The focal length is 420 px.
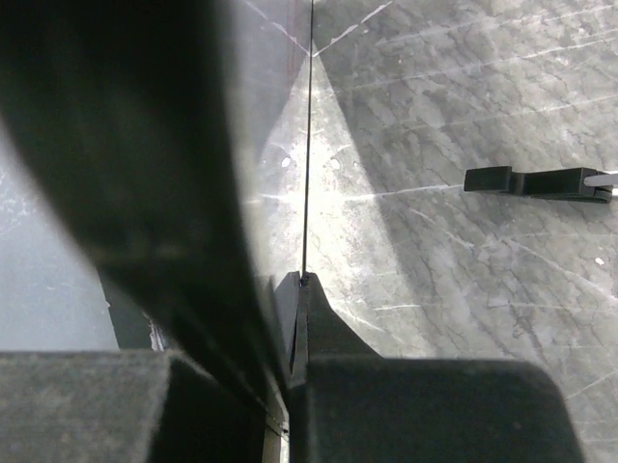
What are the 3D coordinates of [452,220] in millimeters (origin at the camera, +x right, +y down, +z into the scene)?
(91, -7, 264)

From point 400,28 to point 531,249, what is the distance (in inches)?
6.69

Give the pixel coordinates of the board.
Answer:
(307,145)

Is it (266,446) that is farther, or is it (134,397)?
(266,446)

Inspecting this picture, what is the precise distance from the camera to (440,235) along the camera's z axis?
10.52 inches

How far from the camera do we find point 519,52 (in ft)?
0.823

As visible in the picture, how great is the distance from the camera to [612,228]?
22.6 cm

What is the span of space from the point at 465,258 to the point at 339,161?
110 mm

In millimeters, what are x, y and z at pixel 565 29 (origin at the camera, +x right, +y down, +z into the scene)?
(149, -118, 240)

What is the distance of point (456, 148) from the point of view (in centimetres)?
26.5

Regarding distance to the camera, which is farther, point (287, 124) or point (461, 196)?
point (461, 196)

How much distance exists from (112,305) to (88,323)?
0.139 ft

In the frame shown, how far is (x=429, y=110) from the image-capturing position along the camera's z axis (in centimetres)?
27.4

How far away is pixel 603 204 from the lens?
0.228 metres

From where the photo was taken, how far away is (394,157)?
0.930ft

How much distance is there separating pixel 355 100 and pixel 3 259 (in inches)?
17.82

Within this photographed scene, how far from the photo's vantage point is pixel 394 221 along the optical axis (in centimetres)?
28.1

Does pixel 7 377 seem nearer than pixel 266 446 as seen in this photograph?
Yes
